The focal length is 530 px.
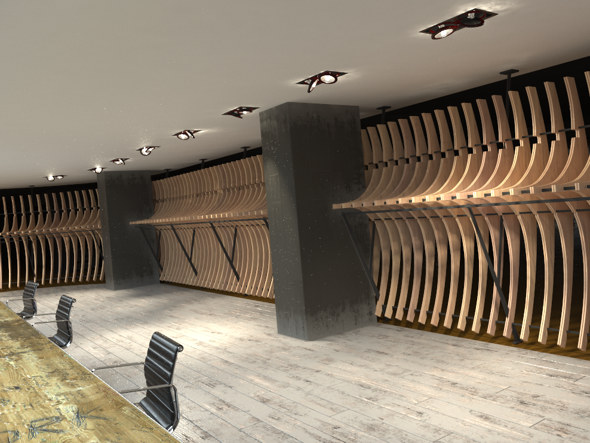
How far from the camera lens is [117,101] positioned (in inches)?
210

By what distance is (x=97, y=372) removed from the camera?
5581 millimetres

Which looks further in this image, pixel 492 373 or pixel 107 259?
pixel 107 259

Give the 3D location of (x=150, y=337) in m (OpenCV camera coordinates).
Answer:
(-1.91, 1.54, 7.05)

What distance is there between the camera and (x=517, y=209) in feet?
16.9

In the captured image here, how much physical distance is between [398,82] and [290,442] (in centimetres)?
373

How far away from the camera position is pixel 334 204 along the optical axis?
21.2 feet

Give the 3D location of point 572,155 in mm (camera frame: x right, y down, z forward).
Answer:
(2467, -590, 4713)

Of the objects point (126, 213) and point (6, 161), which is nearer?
point (6, 161)

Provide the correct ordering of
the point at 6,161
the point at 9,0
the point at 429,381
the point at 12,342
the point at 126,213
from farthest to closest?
the point at 126,213 > the point at 6,161 > the point at 429,381 > the point at 12,342 > the point at 9,0

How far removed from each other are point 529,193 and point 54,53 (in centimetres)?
398

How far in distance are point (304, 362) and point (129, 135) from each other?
4204mm

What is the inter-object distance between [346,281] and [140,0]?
436cm

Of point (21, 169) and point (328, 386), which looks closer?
point (328, 386)

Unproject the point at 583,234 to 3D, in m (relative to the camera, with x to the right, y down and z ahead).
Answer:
(2.59, 0.11, 4.77)

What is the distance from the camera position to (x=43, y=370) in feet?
9.81

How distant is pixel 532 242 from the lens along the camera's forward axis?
208 inches

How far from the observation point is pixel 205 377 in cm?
510

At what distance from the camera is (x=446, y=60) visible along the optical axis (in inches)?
190

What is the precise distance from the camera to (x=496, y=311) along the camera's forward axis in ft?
18.1

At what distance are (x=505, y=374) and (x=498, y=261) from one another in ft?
3.96

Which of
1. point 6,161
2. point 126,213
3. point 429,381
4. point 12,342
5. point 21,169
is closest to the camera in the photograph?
point 12,342

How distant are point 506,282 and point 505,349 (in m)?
4.15
